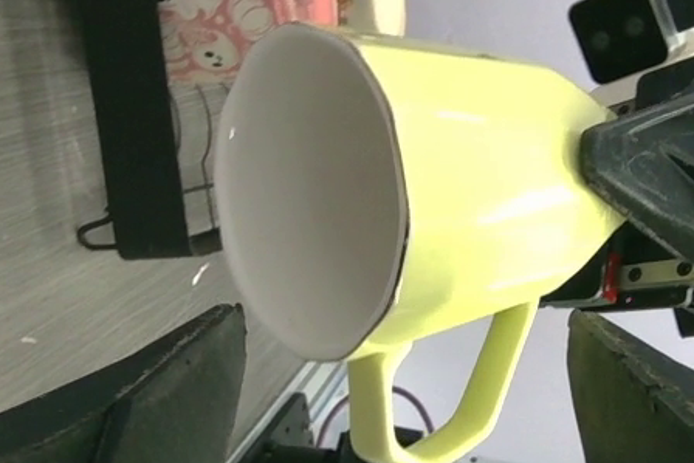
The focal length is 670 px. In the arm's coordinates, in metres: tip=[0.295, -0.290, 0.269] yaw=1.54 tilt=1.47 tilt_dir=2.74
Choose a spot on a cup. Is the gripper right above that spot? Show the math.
Cup: at (412, 216)
Spot straight below the gripper: (386, 320)
Error right in the picture ≈ -0.017 m (measured in the arm's xy plane; from this camera angle, the point appears right of the landing spot)
Error up in the picture ≈ 0.017 m
Picture right, in the arm's axes = (cos(yaw), sin(yaw)) = (cos(1.54), sin(1.54)) = (0.031, 1.000)
Picture up, in the arm's axes = (-sin(yaw), cos(yaw)) = (-1.000, 0.031)
Move = error right × picture right + error up × picture up = -0.017 × (0.031, 1.000) + 0.017 × (-1.000, 0.031) = (-0.018, -0.016) m
Goal = tip + move = (0.295, -0.290) + (-0.018, -0.016) = (0.277, -0.306) m
Distance to move = √((-0.018)² + (-0.016)²) = 0.024 m
Lined up (within 0.02 m)? 0.024 ≥ 0.02, so no
